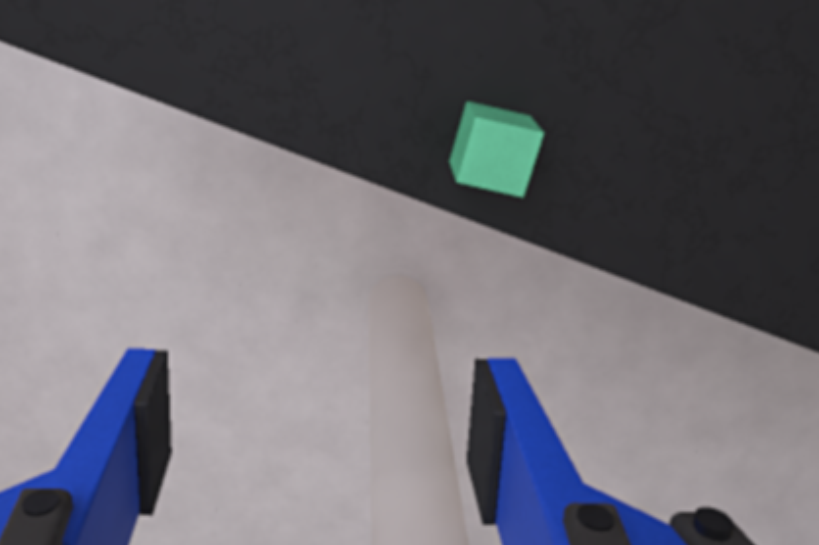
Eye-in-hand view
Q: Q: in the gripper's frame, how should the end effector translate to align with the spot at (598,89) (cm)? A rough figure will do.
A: right by 14cm, up by 1cm
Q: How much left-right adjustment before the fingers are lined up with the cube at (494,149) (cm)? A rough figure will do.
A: right by 8cm
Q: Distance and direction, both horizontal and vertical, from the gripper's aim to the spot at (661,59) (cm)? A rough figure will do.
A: right by 17cm, up by 2cm
